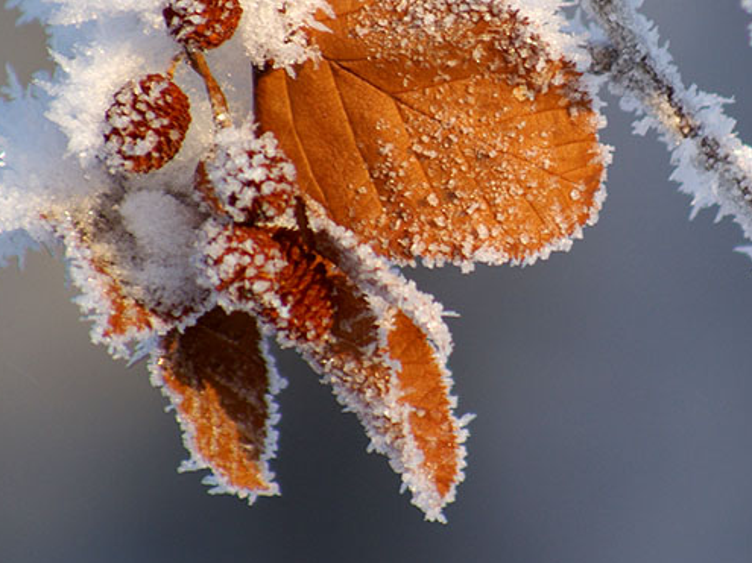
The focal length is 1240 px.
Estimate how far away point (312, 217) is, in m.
0.173
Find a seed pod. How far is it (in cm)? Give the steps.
Pixel: (146, 123)
Edges: (122, 169), (170, 79)
Size in pixels = √((170 − 122)² + (169 − 79)²) = 102 px
True size ≈ 1.3 cm
Distance = focal length × true size ÷ size in pixels = 1240 × 1.3 ÷ 102 = 15.8 cm
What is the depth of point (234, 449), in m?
0.182
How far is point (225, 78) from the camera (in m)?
0.174
